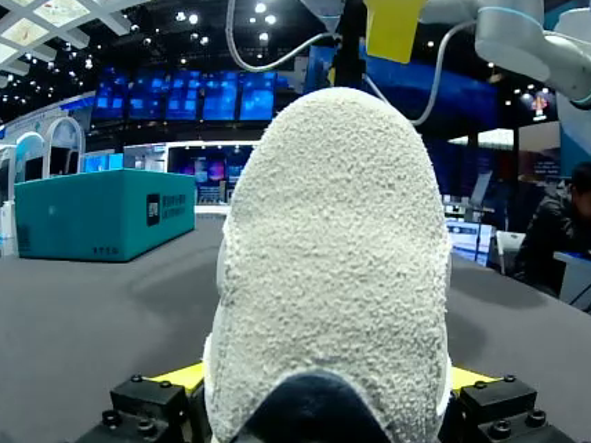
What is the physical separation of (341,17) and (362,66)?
4.7 cm

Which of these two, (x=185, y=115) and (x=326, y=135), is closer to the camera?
(x=326, y=135)

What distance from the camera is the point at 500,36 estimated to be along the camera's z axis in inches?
12.04

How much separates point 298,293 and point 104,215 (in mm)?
441

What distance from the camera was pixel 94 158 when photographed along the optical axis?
4.879 metres

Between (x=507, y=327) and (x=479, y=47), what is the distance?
0.439 m

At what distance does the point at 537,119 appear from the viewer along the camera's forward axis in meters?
3.190

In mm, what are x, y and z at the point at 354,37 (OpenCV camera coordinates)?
(41, -151, 201)

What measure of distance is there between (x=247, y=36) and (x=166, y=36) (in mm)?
1744

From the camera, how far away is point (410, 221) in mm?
59

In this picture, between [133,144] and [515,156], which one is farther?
[133,144]

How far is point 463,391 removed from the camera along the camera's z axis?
61mm

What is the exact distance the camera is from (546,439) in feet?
0.105

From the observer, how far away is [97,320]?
0.203 m

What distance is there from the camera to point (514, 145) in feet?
12.135

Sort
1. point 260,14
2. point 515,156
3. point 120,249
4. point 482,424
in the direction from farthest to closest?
point 260,14 > point 515,156 > point 120,249 > point 482,424

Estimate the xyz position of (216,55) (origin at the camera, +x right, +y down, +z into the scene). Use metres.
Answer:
(-1.615, -3.223, 4.875)

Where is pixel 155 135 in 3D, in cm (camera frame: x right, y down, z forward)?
(-271.7, -169.8, 502.3)

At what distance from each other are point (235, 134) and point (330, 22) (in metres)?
5.291

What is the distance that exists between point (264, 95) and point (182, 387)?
5582mm

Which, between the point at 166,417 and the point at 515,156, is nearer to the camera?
the point at 166,417

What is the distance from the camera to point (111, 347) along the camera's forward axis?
167mm

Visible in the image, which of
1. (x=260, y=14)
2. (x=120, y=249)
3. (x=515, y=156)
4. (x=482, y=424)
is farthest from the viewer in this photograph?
(x=260, y=14)
